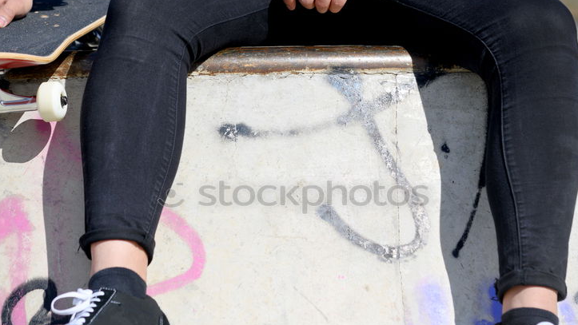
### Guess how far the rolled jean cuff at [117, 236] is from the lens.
That's 109.3 centimeters.

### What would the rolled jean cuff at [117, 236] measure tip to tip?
Estimated 9.7 centimeters.

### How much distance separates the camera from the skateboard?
126.5 centimeters, roughly.

